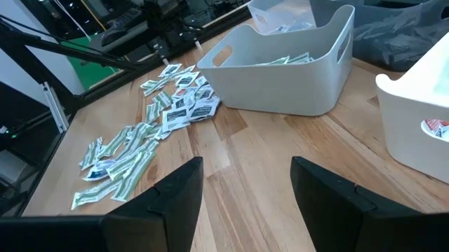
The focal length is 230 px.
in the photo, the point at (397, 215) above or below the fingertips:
below
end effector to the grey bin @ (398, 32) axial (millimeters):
197
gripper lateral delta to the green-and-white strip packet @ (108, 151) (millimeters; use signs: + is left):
+234
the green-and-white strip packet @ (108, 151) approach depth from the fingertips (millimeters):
279
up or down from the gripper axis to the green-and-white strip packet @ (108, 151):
down
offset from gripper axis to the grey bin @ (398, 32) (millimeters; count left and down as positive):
-194, -67
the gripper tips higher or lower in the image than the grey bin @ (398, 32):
lower
